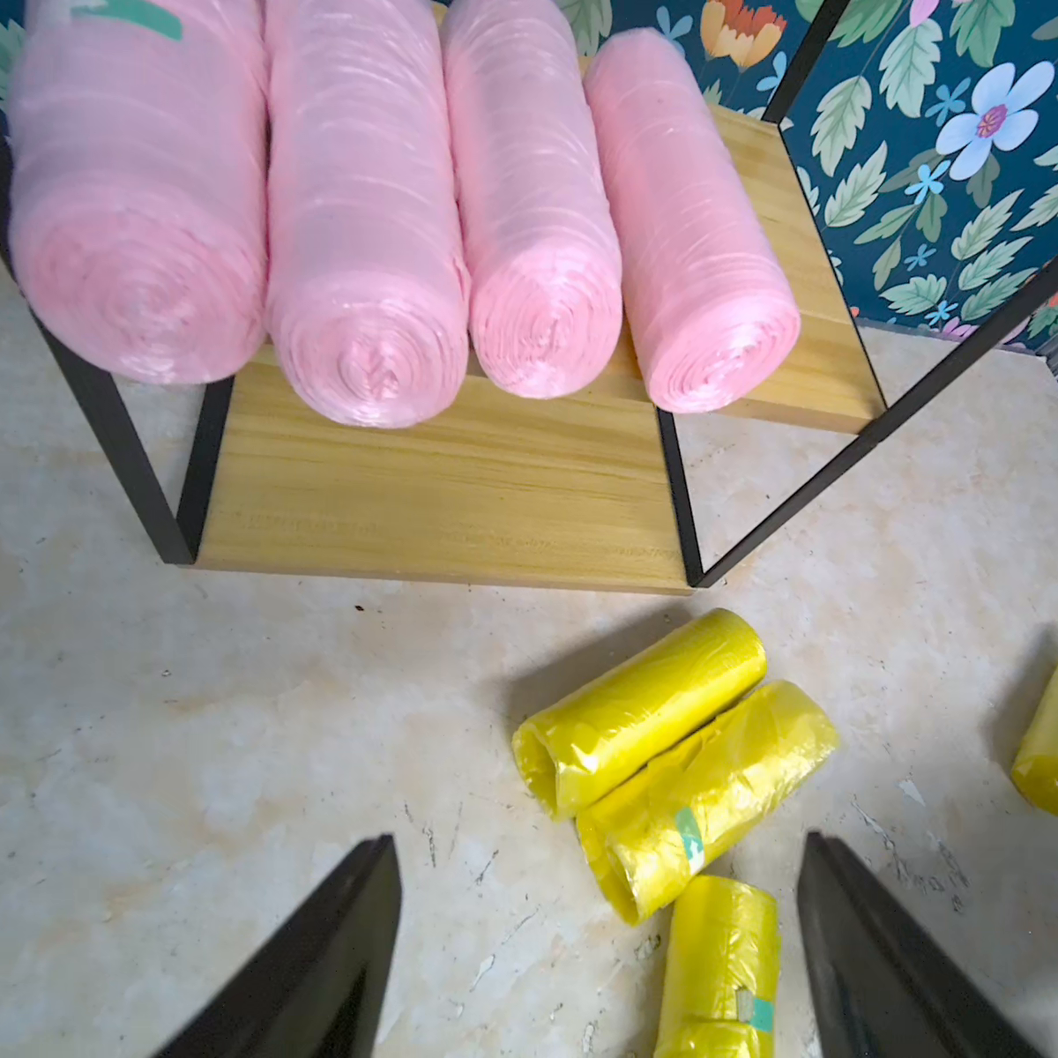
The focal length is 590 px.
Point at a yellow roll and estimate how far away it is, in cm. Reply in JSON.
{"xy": [582, 747], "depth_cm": 27.5}
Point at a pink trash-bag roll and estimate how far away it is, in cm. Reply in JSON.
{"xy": [136, 90], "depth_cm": 12.6}
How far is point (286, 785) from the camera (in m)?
0.27
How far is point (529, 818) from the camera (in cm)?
29.9
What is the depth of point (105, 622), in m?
0.27
